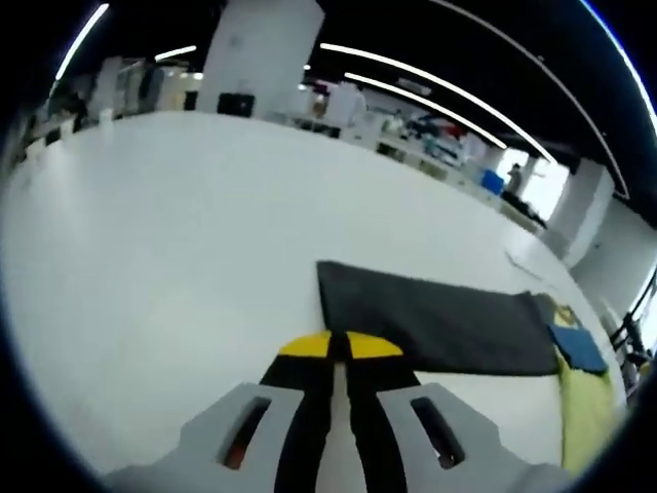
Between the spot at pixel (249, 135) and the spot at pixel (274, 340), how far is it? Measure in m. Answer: 0.64
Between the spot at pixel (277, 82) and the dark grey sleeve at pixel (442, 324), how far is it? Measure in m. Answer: 2.79
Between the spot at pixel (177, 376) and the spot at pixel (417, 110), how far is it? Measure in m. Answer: 6.49
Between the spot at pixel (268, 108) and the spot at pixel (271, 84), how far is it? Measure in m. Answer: 0.30
